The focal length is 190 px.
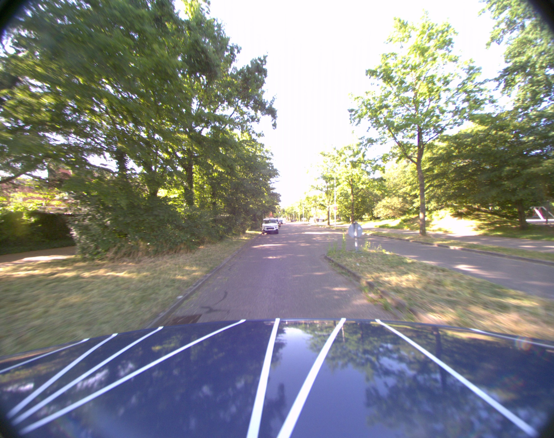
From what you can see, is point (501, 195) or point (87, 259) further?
point (501, 195)

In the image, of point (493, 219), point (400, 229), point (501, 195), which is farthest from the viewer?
point (400, 229)

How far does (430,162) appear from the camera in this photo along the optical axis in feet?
46.8

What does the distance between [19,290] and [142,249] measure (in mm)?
2883

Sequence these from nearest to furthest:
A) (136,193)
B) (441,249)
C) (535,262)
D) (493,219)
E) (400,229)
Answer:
(136,193) → (535,262) → (441,249) → (493,219) → (400,229)

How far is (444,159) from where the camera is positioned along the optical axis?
13.7 m

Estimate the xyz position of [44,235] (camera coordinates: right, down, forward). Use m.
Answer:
(-14.75, 0.88, 12.30)

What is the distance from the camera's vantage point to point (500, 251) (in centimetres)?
878

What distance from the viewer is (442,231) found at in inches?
690

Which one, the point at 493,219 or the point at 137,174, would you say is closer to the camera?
the point at 137,174

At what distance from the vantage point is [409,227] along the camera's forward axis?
22.1 meters

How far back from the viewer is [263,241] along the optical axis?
14.9 metres

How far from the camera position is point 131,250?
6822 millimetres

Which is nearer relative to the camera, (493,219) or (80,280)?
(80,280)

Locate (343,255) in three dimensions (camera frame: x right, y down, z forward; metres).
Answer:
(2.57, 1.33, 7.64)

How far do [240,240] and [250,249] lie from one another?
341 cm

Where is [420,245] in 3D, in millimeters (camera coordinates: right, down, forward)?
(8689, 1491, 11850)

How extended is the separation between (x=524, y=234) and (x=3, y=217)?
97.5ft

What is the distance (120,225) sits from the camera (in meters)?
6.36

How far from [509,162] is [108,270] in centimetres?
1972

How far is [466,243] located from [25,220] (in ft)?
82.1

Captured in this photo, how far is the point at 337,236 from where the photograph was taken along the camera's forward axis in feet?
59.3

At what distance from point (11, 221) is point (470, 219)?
31.8 meters
